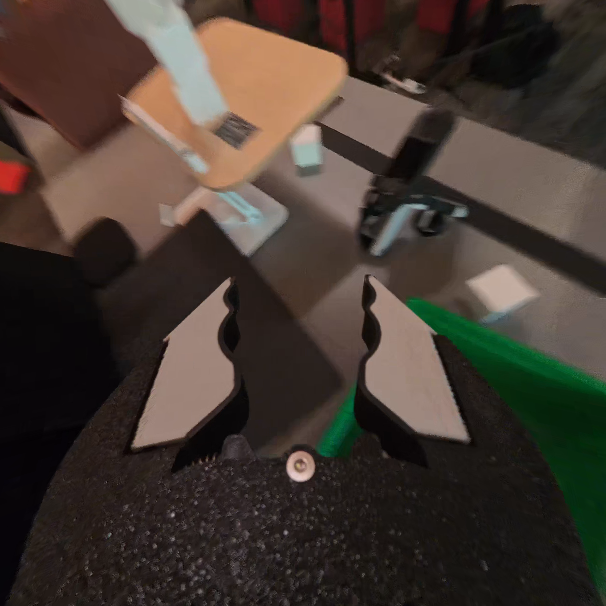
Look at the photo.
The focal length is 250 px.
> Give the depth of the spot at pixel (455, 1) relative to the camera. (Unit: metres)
The spot at pixel (455, 1) is at a depth of 1.43 m.
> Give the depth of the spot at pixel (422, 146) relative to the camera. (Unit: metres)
The spot at pixel (422, 146) is at a depth of 0.30 m.
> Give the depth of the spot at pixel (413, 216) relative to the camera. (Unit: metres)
The spot at pixel (413, 216) is at a depth of 0.43 m.
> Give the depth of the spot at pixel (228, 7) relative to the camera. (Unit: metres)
The spot at pixel (228, 7) is at a depth of 2.76 m.
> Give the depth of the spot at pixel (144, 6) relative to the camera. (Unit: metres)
The spot at pixel (144, 6) is at a depth of 0.25 m.
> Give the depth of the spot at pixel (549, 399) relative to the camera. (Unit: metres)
The spot at pixel (549, 399) is at a depth of 0.28 m.
